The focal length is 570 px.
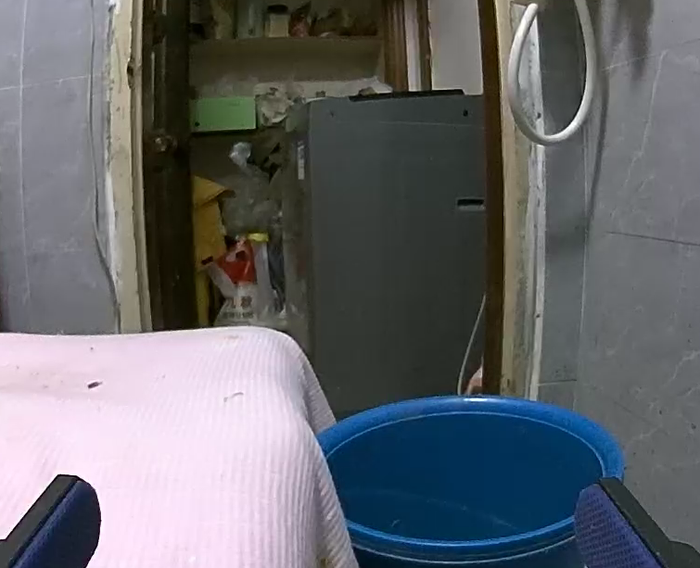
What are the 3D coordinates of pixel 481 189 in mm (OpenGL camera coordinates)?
(330, 238, -1390)

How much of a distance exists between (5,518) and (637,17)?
1000 mm

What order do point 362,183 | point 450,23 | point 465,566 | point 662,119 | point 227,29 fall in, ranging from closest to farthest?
point 465,566, point 662,119, point 362,183, point 450,23, point 227,29

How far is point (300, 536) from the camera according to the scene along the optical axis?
25.4 centimetres

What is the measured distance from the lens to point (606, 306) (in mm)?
953

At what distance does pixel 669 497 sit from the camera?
2.452 feet

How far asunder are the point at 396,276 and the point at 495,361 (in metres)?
0.35

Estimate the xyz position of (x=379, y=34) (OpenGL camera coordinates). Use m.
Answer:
(0.125, 1.006, -2.142)

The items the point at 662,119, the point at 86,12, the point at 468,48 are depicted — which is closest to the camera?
the point at 662,119

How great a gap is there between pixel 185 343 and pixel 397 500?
26.9 centimetres

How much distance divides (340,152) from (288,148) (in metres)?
0.33

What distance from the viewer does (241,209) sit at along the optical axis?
1922 mm

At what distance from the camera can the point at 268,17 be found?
2089 mm

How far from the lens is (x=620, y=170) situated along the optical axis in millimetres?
885

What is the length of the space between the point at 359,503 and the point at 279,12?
2.06 meters

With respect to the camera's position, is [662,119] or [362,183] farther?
[362,183]

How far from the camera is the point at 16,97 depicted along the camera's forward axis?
2.708 ft

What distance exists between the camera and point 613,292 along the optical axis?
928 mm

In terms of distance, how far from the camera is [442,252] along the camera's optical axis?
1.38 m

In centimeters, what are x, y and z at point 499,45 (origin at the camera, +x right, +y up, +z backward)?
(28.7, 45.8, -100.1)

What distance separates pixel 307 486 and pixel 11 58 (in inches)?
36.41

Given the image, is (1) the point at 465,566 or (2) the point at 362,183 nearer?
(1) the point at 465,566
